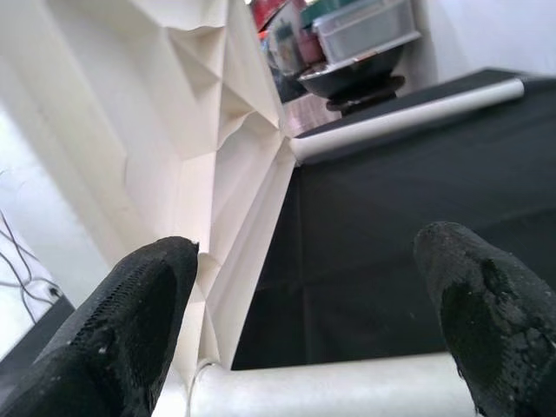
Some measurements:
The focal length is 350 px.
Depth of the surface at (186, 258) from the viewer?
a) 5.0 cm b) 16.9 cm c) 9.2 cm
c

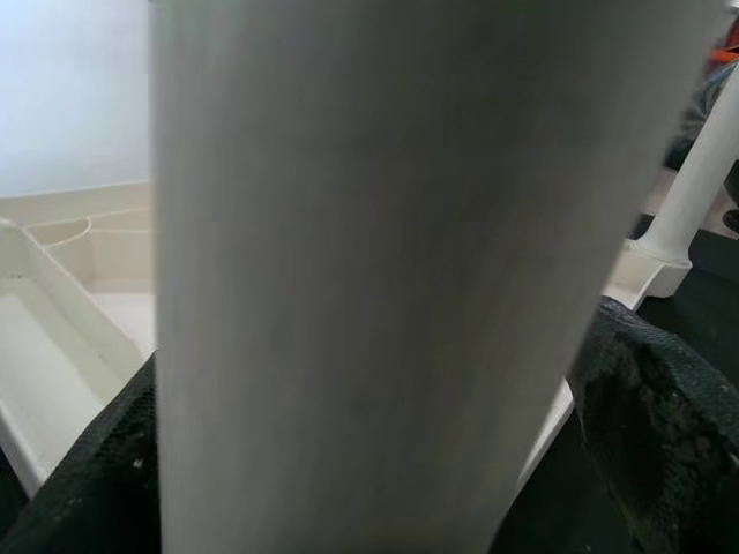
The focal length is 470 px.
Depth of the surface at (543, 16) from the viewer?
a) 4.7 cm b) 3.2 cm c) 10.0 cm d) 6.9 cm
a

